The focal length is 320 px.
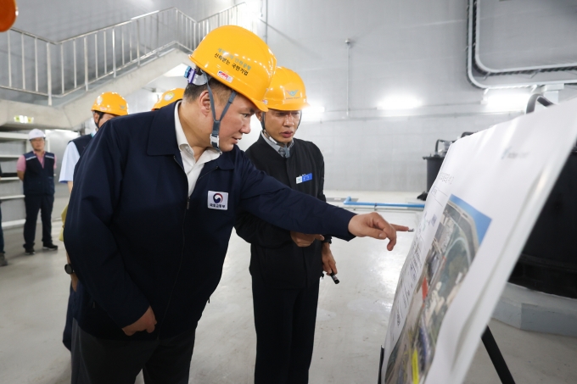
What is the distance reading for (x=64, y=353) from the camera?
2289 mm

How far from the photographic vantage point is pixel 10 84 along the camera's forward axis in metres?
5.06

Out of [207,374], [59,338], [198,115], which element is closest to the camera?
[198,115]

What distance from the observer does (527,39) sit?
8.69 m

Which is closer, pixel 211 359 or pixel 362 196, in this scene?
pixel 211 359

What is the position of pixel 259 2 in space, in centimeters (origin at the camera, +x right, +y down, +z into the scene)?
(-101, -658, 1117)

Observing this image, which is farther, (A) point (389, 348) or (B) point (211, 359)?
(B) point (211, 359)

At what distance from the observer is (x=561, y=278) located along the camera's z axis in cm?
267

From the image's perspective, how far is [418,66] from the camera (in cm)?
970

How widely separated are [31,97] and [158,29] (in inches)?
143

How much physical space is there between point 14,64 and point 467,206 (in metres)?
7.08

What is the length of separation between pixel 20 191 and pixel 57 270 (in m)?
3.32

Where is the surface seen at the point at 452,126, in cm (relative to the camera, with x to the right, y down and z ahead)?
(486, -193, 955)

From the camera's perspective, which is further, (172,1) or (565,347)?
(172,1)

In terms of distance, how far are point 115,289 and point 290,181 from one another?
913mm

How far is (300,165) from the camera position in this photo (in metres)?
1.71

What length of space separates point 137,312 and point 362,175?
1003cm

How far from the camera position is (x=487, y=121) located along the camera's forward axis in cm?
919

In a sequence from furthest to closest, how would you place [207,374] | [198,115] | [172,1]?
[172,1] > [207,374] > [198,115]

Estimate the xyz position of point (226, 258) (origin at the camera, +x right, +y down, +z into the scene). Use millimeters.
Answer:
(-811, 873, 4258)

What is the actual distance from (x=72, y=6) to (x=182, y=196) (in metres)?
7.49

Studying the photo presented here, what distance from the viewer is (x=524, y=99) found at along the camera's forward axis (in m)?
8.78

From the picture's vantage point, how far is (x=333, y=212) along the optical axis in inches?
49.6
